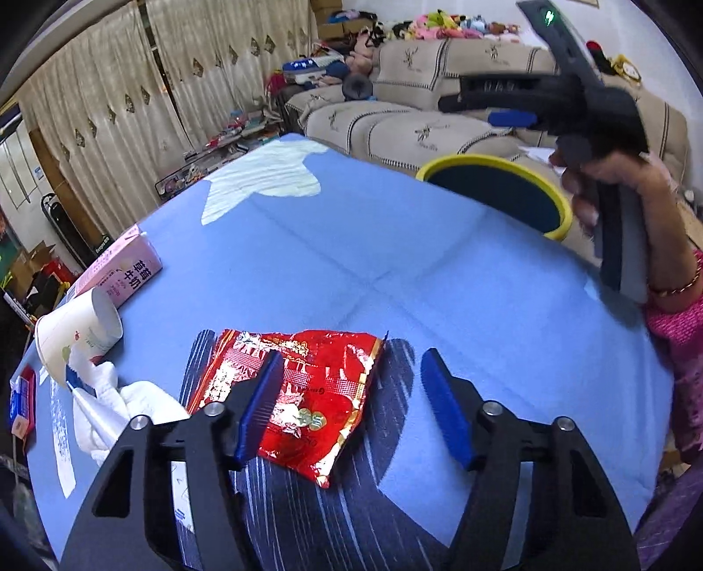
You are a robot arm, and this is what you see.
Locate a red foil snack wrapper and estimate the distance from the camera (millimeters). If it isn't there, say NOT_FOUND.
(302,386), 131 millimeters
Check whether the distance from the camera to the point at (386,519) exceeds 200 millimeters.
No
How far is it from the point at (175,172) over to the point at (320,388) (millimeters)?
About 2574 millimeters
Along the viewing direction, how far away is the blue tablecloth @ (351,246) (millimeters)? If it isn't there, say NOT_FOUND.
About 218 millimeters
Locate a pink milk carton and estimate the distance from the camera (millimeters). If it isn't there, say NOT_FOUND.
(123,268), 199 millimeters
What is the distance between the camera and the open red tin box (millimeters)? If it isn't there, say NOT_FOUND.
NOT_FOUND
